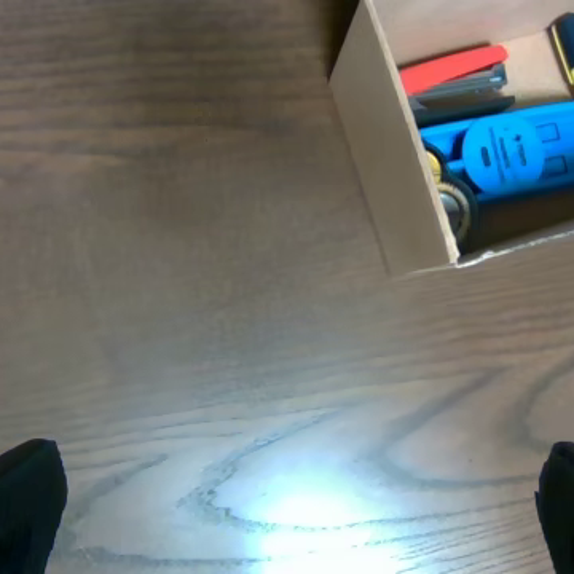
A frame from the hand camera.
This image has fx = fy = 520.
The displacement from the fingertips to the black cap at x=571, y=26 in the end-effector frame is 18.1 cm to the right, 7.8 cm up and 31.1 cm forward.
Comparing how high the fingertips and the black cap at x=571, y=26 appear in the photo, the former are lower.
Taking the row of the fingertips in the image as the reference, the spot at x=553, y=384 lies above it.
